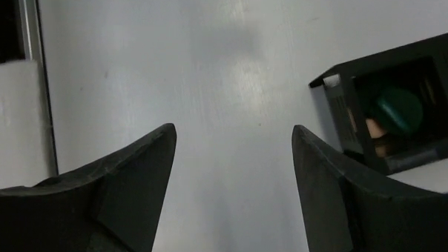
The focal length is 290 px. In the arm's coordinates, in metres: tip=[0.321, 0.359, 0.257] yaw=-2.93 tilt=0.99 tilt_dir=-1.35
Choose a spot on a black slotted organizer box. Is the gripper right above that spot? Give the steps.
Black slotted organizer box: pixel (420, 66)
Going straight down, the gripper lands at: (242, 130)
Error right in the image ≈ 0.175 m
Error up in the image ≈ 0.063 m
Image right, in the arm's axes = (cos(yaw), sin(yaw)) = (cos(-2.93), sin(-2.93)) = (-0.978, -0.210)
Image up, in the arm's axes = (-sin(yaw), cos(yaw)) = (0.210, -0.978)
Move = error right * image right + error up * image up = 0.175 * (-0.978, -0.210) + 0.063 * (0.210, -0.978) = (-0.158, -0.098) m
Target = tip + move = (0.321, 0.359) + (-0.158, -0.098) = (0.163, 0.261) m
Distance to move = sqrt((-0.158)^2 + (-0.098)^2) = 0.186 m
Lined up (within 0.02 m)? 0.186 >= 0.02, so no
